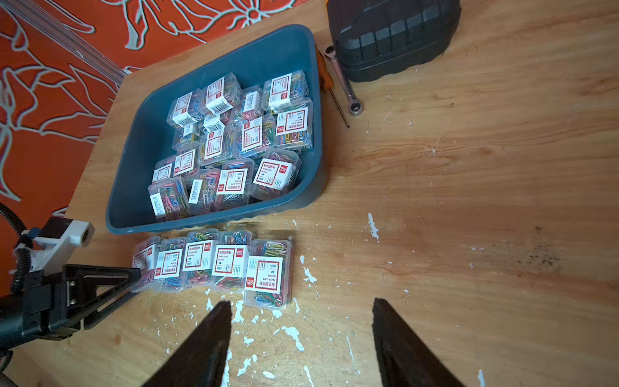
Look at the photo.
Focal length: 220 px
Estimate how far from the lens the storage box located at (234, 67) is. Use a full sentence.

From the look of it, the storage box located at (234, 67) is 35.4 cm from the camera.

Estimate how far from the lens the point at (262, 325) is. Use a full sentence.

From the look of it, the point at (262, 325) is 25.6 cm from the camera.

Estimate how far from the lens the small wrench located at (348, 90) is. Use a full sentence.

From the look of it, the small wrench located at (348, 90) is 31.0 cm from the camera.

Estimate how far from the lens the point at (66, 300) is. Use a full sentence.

From the look of it, the point at (66, 300) is 24.9 cm from the camera.

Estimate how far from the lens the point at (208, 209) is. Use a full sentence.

From the look of it, the point at (208, 209) is 31.8 cm from the camera.

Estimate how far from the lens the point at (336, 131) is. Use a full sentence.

From the look of it, the point at (336, 131) is 30.4 cm from the camera.

